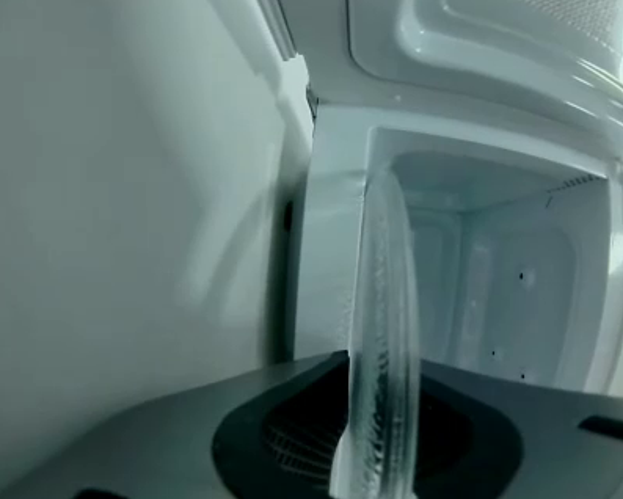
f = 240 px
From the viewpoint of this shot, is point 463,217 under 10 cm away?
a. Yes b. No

b. No

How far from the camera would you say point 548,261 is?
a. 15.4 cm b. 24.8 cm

a. 15.4 cm

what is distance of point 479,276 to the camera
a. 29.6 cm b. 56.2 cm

a. 29.6 cm

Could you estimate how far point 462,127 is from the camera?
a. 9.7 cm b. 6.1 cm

a. 9.7 cm

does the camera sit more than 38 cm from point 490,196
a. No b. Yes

a. No

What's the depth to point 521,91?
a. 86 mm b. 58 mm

b. 58 mm

